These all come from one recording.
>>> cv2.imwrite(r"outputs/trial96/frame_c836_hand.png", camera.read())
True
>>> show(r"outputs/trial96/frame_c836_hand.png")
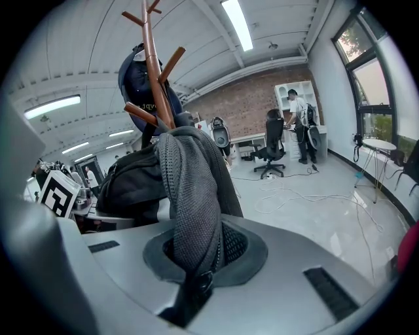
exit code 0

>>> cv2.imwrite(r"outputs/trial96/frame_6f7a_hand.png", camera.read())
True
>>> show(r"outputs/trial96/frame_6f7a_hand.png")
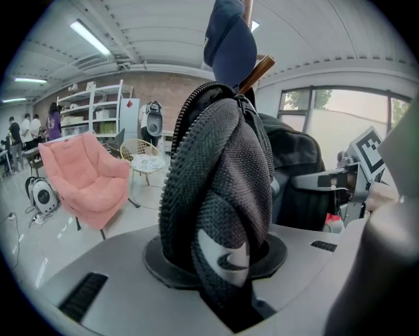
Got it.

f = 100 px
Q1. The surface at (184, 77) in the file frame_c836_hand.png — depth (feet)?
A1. 7.1 ft

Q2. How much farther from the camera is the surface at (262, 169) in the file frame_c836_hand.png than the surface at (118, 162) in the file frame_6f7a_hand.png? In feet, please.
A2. 4.4 ft

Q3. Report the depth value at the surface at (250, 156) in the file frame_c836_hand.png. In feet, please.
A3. 9.4 ft

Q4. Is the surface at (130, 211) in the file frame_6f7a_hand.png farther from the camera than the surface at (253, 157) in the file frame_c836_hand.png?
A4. nope

